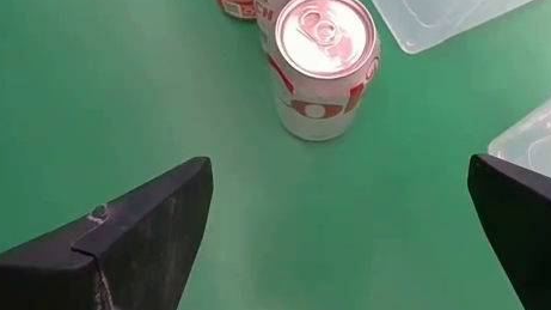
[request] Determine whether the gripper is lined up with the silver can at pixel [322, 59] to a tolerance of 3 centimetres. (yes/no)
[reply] yes
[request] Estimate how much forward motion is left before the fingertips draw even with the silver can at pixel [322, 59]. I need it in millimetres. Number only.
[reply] 108
